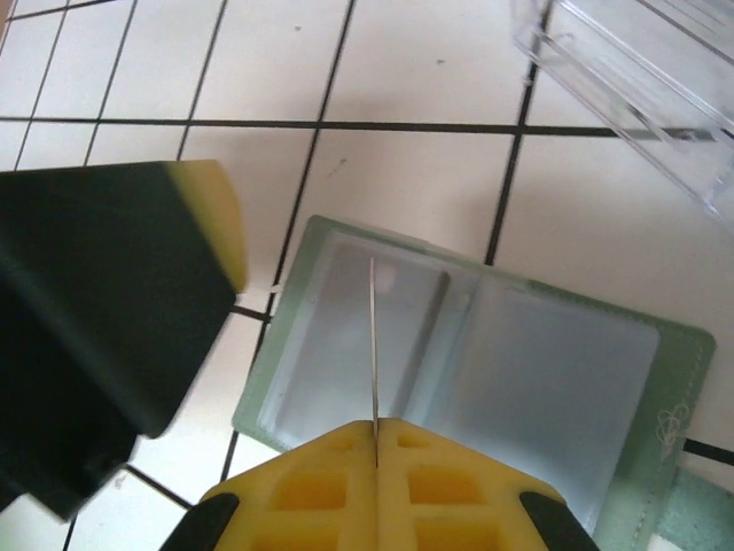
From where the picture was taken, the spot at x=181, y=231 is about 96 mm away.
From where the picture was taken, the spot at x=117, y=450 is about 94 mm away.
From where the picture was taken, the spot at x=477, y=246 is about 179 mm away.
